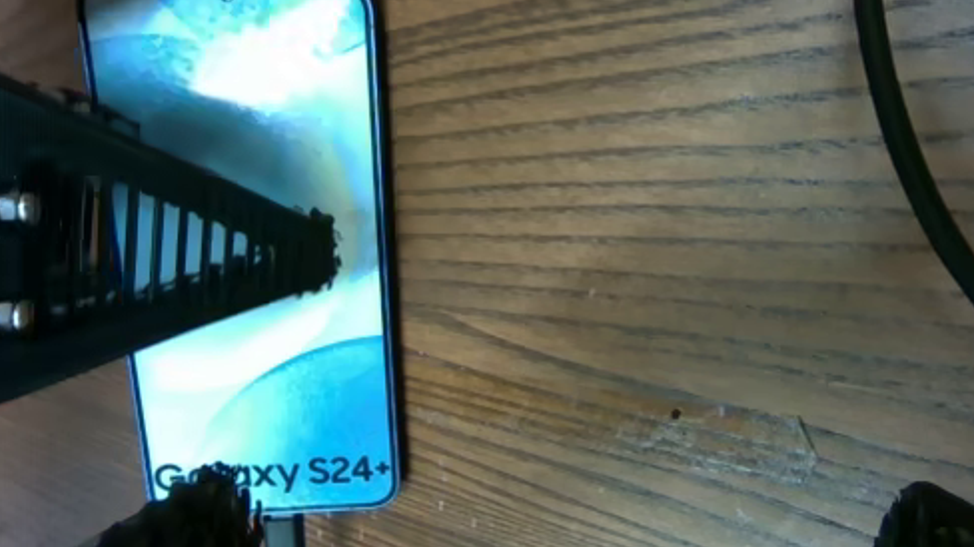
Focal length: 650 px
planar TCP move to the phone at (226, 56) ... left by 0.097 m, up by 0.053 m
the phone at (226, 56) forward distance from tips along the approach axis ... 0.111 m
